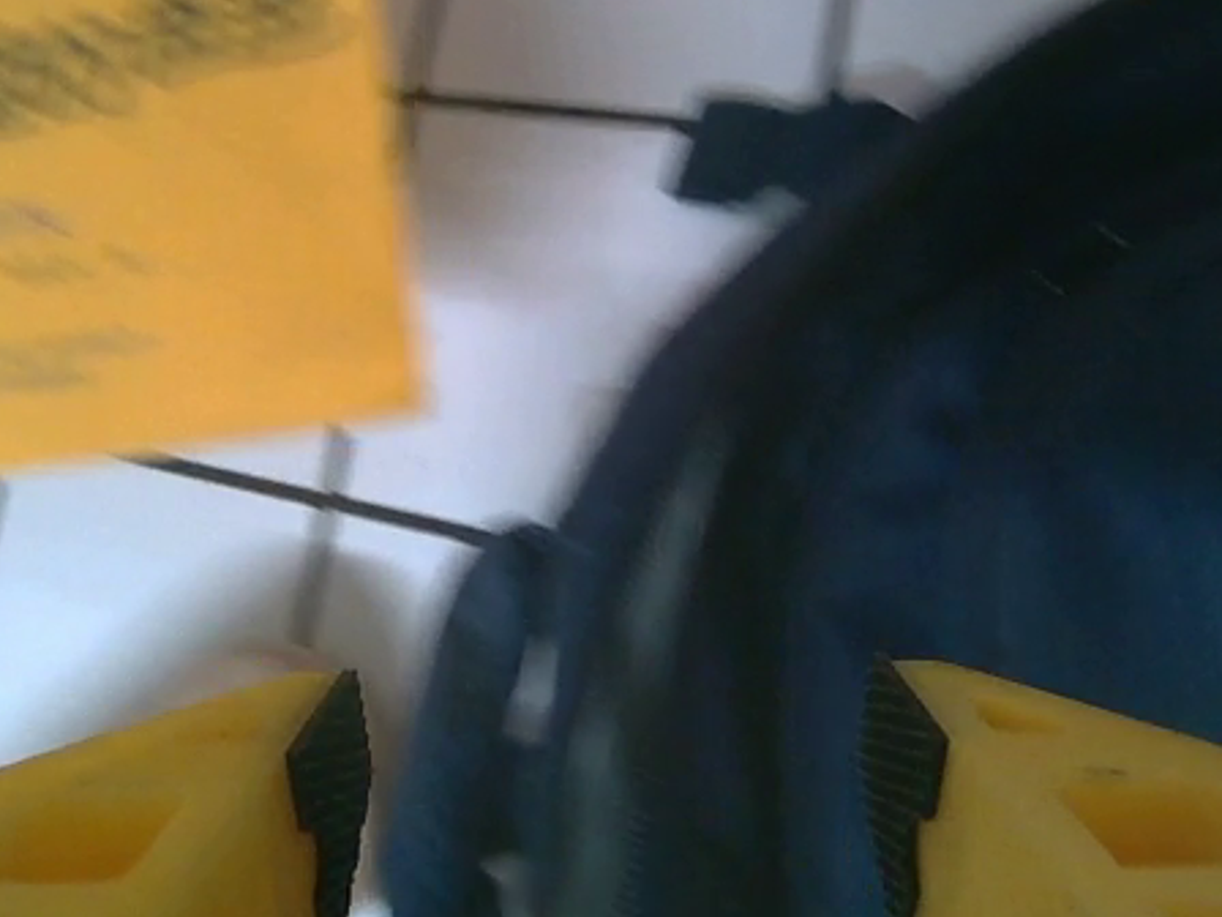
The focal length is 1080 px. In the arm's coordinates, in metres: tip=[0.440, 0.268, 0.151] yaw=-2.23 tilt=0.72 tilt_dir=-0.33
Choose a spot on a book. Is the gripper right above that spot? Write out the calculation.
Book: at (58, 146)
Going straight down, the gripper lands at: (778, 635)
Error right in the image ≈ -0.098 m
Error up in the image ≈ 0.079 m
Image right, in the arm's axes = (cos(yaw), sin(yaw)) = (cos(-2.23), sin(-2.23)) = (-0.612, -0.790)
Image up, in the arm's axes = (-sin(yaw), cos(yaw)) = (0.790, -0.612)
Move = error right · image right + error up · image up = -0.098 · (-0.612, -0.790) + 0.079 · (0.790, -0.612) = (0.122, 0.029) m
New position = tip + move = (0.440, 0.268) + (0.122, 0.029) = (0.562, 0.297) m
Distance to move = √(0.122² + 0.029²) = 0.125 m
Lined up (within 0.02 m)? 0.125 ≥ 0.02, so no
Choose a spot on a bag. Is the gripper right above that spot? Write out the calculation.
Bag: at (1076, 410)
Going straight down, the gripper lands at: (778, 635)
Error right in the image ≈ 0.056 m
Error up in the image ≈ 0.039 m
Image right, in the arm's axes = (cos(yaw), sin(yaw)) = (cos(-2.23), sin(-2.23)) = (-0.612, -0.790)
Image up, in the arm's axes = (-sin(yaw), cos(yaw)) = (0.790, -0.612)
Move = error right · image right + error up · image up = 0.056 · (-0.612, -0.790) + 0.039 · (0.790, -0.612) = (-0.003, -0.068) m
New position = tip + move = (0.440, 0.268) + (-0.003, -0.068) = (0.437, 0.200) m
Distance to move = √((-0.003)² + (-0.068)²) = 0.068 m
Lined up (within 0.02 m)? 0.068 ≥ 0.02, so no
